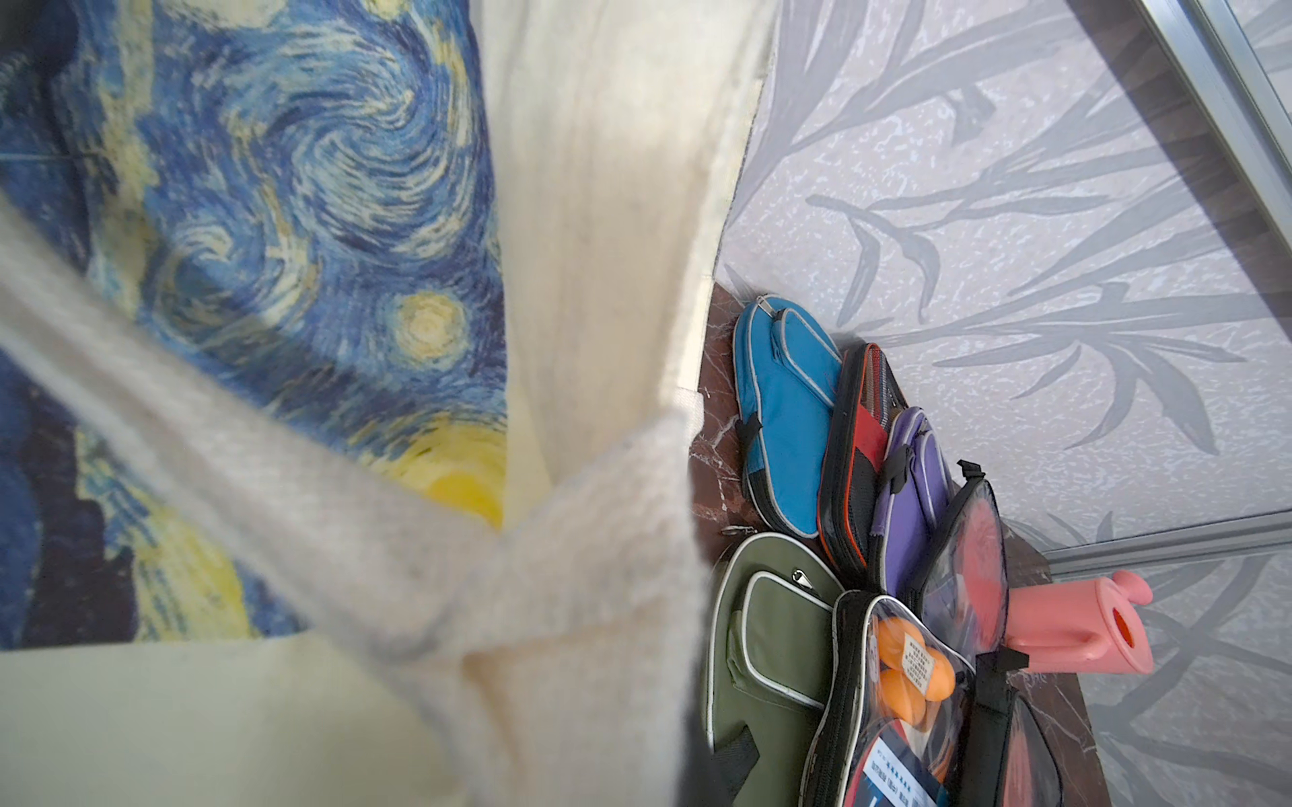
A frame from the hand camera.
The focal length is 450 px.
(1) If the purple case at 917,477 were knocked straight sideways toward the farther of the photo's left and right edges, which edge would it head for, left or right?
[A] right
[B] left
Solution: B
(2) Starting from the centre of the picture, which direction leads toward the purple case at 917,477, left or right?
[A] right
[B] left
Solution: A
